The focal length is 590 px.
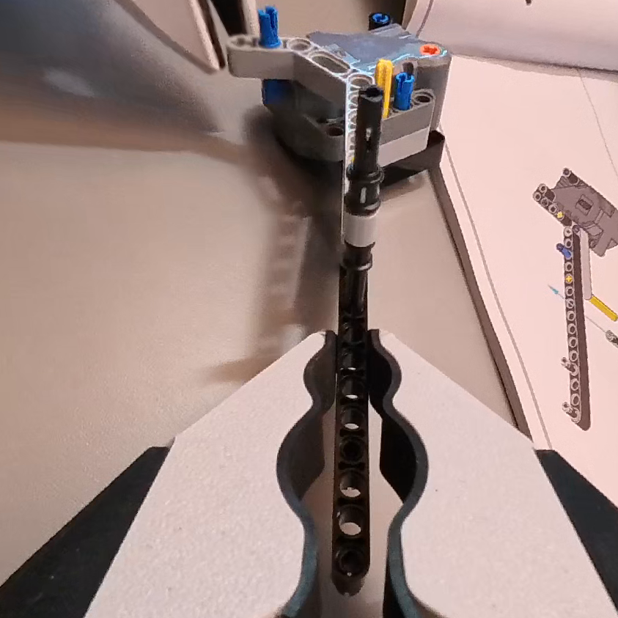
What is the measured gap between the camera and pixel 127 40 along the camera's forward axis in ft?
0.66

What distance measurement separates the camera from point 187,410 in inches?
5.93

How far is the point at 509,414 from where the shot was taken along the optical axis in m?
0.18

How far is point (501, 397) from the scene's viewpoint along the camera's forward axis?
0.18m

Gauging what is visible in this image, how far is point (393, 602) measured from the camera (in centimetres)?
6.8
